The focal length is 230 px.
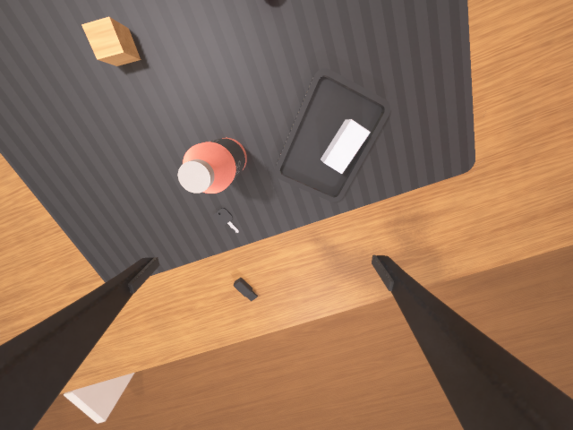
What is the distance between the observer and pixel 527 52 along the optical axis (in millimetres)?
290

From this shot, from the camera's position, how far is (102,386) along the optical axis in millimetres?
1183

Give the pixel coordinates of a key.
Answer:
(225, 219)

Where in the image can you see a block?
(345, 145)

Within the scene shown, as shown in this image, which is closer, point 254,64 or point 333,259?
point 254,64

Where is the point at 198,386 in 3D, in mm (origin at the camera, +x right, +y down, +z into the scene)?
(-589, 1144, 1523)

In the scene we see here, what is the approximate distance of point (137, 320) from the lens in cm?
45.4

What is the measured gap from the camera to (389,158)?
338 millimetres

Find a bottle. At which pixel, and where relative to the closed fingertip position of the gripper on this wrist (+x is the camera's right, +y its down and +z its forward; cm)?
(212, 166), offset (-6.3, -7.0, 11.4)

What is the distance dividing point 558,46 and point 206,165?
45.5 cm

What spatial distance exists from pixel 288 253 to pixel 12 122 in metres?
0.439

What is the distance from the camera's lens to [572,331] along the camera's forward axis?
1351mm

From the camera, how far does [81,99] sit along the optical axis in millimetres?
308

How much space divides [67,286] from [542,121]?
0.815m

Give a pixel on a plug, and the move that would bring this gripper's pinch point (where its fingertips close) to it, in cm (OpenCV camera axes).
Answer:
(244, 288), offset (-6.5, 11.1, 29.8)

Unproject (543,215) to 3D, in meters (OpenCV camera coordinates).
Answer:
(0.421, 0.001, 0.374)

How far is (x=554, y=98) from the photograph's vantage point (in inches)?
12.19

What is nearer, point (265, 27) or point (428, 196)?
point (265, 27)

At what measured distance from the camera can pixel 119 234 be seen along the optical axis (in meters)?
0.383

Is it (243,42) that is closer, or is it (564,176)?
(243,42)

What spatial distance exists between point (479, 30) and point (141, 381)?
215.7 cm
